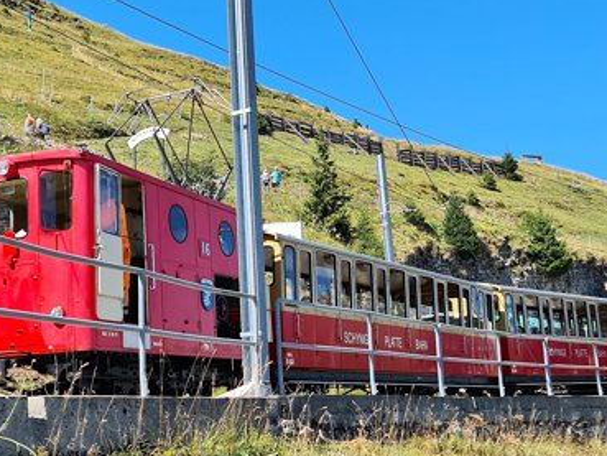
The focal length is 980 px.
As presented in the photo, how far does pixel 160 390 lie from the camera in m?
11.3

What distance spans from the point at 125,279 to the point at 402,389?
335 inches

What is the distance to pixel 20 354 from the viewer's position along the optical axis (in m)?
10.9

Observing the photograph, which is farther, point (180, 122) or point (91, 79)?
point (91, 79)

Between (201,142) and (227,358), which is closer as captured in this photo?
(227,358)

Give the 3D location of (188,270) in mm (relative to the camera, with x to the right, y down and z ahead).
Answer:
(-1547, 575, 13024)

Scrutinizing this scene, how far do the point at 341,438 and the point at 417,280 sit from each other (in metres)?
8.40

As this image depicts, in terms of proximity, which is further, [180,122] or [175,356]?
[180,122]

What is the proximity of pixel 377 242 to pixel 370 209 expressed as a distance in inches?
304

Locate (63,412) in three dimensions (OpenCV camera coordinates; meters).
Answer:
(-1.56, 1.20, 6.19)

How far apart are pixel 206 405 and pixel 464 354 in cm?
1224

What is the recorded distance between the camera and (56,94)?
59.4 m

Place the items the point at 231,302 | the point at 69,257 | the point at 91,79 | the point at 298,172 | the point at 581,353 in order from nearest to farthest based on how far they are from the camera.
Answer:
the point at 69,257 < the point at 231,302 < the point at 581,353 < the point at 298,172 < the point at 91,79

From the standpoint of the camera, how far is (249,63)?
1010 cm

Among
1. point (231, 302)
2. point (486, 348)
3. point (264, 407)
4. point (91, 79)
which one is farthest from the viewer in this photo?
point (91, 79)

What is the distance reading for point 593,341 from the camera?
23.2m

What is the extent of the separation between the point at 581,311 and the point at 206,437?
18457 millimetres

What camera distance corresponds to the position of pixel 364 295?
1665 centimetres

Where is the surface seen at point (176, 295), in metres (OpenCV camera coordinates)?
(-1.64, 0.88, 12.56)

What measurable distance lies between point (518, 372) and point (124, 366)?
1267cm

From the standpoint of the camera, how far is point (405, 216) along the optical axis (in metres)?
54.6

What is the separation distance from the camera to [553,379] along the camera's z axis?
2350 cm

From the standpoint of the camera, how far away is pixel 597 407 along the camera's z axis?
17.7 meters
